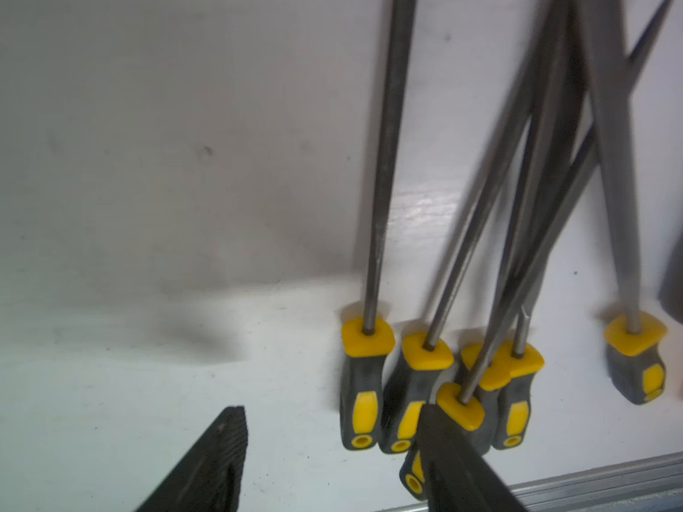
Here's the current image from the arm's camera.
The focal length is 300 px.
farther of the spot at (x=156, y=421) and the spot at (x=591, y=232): the spot at (x=156, y=421)
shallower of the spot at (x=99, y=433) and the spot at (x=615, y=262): the spot at (x=615, y=262)
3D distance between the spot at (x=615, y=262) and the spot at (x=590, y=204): 2 cm
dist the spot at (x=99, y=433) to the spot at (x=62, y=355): 4 cm
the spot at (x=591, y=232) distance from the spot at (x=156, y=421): 17 cm
